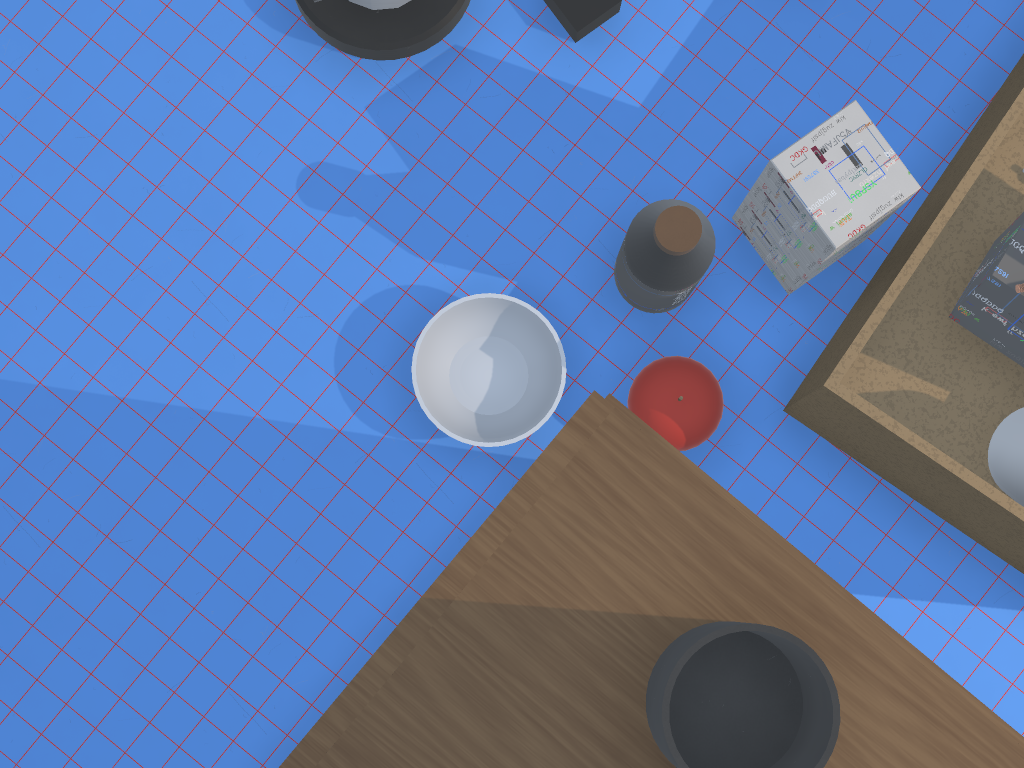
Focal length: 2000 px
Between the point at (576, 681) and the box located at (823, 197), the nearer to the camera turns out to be the point at (576, 681).
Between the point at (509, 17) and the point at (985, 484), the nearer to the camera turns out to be the point at (985, 484).
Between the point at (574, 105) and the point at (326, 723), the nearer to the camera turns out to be the point at (326, 723).
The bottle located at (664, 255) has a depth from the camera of 129 centimetres.
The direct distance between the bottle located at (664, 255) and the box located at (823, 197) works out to 11 centimetres.
